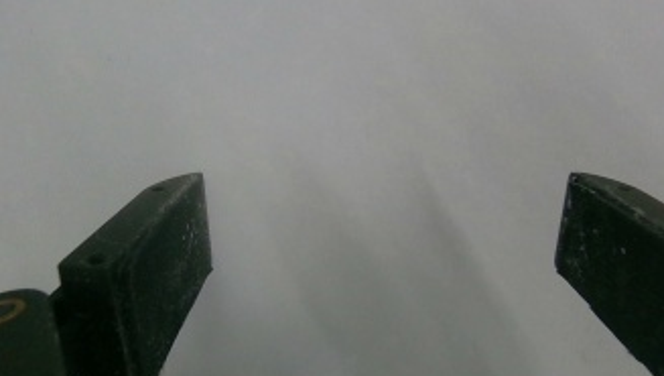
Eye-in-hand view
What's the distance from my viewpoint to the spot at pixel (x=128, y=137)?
about 14 centimeters
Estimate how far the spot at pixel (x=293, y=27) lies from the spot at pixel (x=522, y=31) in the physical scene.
about 8 centimeters
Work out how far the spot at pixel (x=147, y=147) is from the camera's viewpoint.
about 14 centimeters
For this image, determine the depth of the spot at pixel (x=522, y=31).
about 15 centimeters
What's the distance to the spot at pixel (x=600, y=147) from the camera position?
about 14 centimeters
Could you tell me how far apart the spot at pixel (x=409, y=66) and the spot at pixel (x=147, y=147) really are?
about 9 centimeters
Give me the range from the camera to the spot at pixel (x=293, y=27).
about 15 centimeters
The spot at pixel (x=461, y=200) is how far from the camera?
about 14 centimeters
